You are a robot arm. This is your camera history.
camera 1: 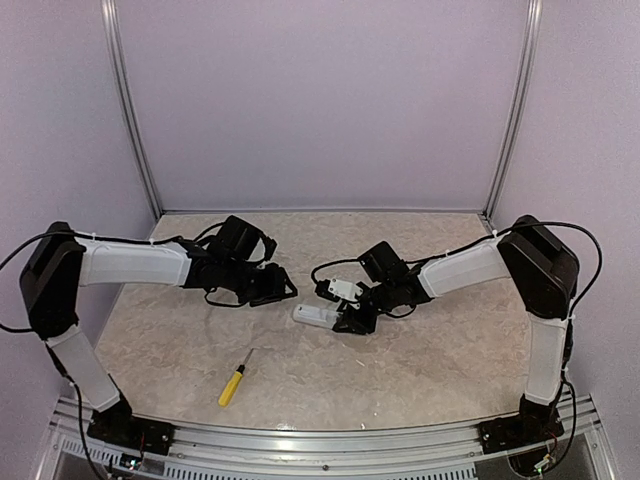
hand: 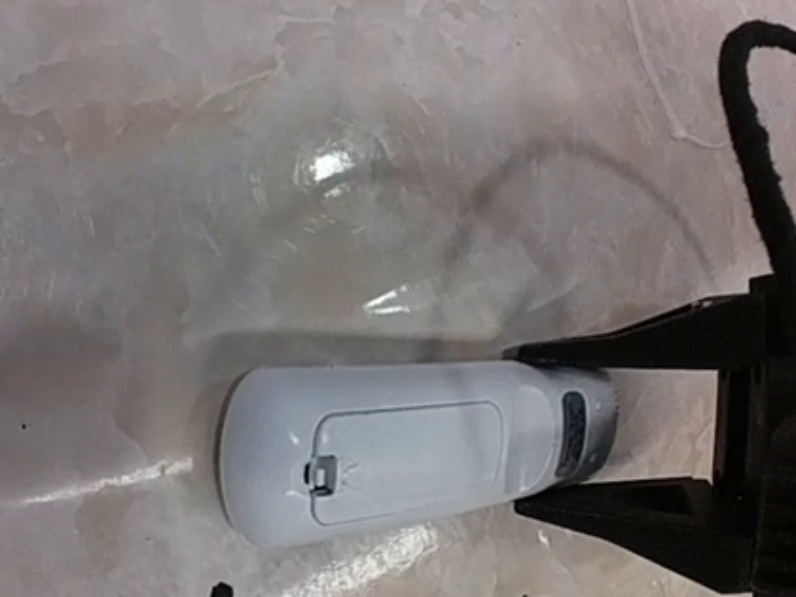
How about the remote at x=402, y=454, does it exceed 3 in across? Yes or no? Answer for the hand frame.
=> No
